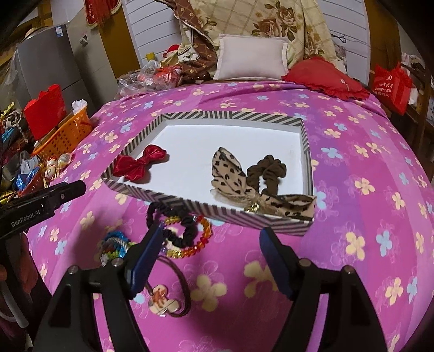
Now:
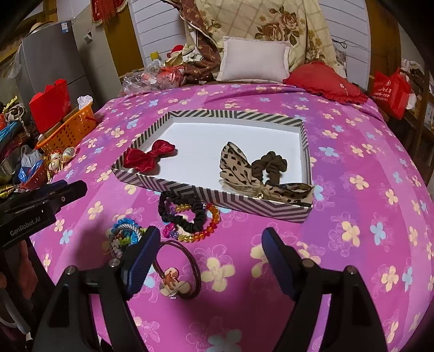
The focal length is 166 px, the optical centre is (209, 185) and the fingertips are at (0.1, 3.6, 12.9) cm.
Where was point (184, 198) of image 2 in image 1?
[174, 210]
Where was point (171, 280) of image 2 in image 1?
[160, 298]
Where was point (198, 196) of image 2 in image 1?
[187, 209]
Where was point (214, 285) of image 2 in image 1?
[204, 304]
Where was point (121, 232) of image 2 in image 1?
[111, 245]
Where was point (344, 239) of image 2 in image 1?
[348, 252]
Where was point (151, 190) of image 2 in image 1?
[141, 200]
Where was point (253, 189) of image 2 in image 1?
[248, 199]
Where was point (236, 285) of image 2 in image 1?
[228, 303]
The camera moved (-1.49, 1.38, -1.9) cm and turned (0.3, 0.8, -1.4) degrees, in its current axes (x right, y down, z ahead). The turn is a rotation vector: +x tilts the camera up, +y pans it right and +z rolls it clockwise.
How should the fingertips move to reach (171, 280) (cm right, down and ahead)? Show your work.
In image 1: (160, 298)
Lens distortion: too large to triangulate
Estimated depth ≈ 15.8 cm
Right of the camera ≈ -4.1 cm
Down from the camera ≈ 10.5 cm
From the fingertips = (right, down, depth) − fingertips = (-4.1, 10.5, 15.8) − (0.1, 3.6, 12.9) = (-4.2, 6.9, 2.9) cm
Between the fingers? no
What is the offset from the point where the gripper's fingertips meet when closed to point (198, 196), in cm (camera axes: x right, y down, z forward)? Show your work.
In image 1: (187, 209)
Lens distortion: small
Without the rotation = (187, 209) rotated by (-0.3, -0.8, 1.4) degrees = (184, 209)
Shift in x = 184 − 198 = -14 px
Pixels from centre = 184 − 209 = -25 px
Depth = (focal length × move right − pixels from centre × move ahead) ÷ shift = (166 × (-1.49) − (-25) × (-1.9)) ÷ (-14) = (-247.34 − 47.5) ÷ (-14) = -294.84 ÷ (-14) = 21.1 cm
Right of the camera = (x − centre x) × depth ÷ focal length = (198 − 209) × 21.1 ÷ 166 = -1.4 cm
Down from the camera = (y − centre y) × depth ÷ focal length = (196 − 185) × 21.1 ÷ 166 = 1.4 cm
From the fingertips = (right, down, depth) − fingertips = (-1.4, 1.4, 21.1) − (0.1, 3.6, 12.9) = (-1.5, -2.2, 8.2) cm
Between the fingers? no
